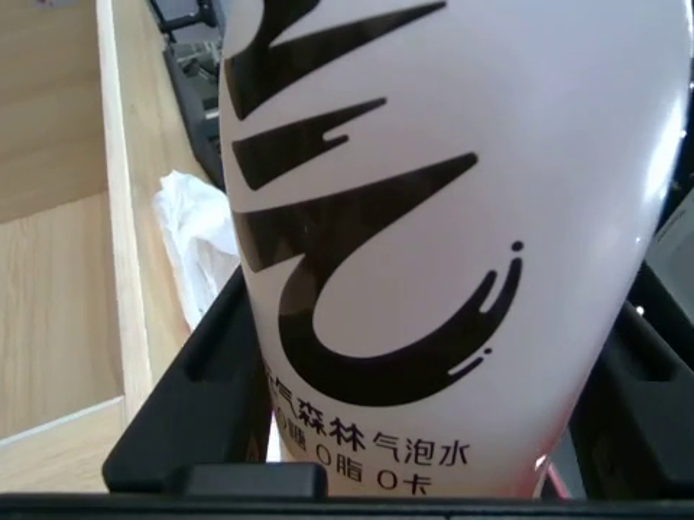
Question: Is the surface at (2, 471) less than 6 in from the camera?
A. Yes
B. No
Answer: B.

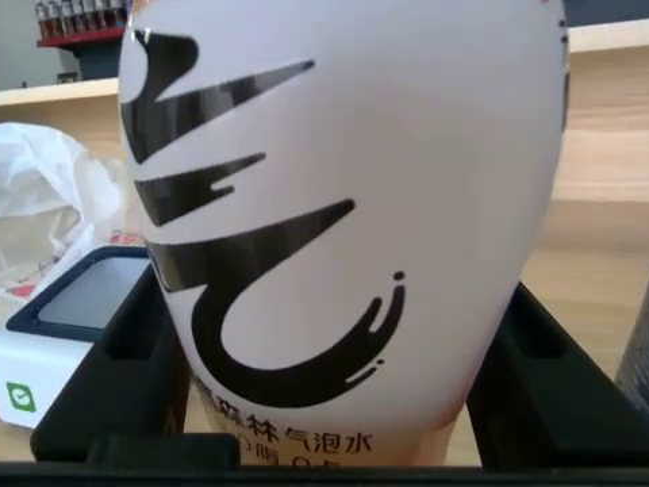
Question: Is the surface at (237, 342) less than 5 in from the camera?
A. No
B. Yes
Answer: B.

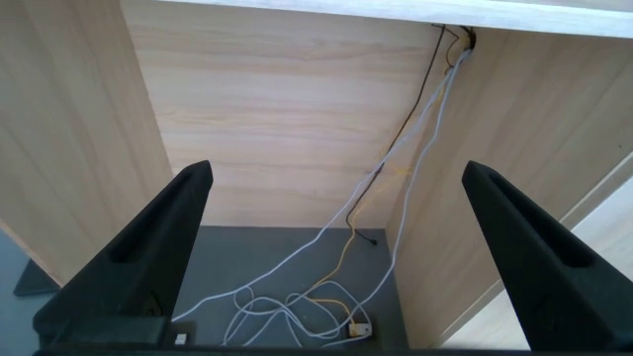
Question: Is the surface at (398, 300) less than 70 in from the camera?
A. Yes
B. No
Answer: A.

